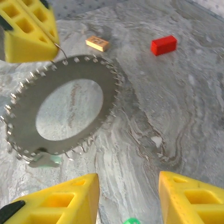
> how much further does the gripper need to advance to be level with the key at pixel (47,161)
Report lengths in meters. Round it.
0.10
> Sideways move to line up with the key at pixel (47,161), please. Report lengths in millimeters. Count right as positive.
-95
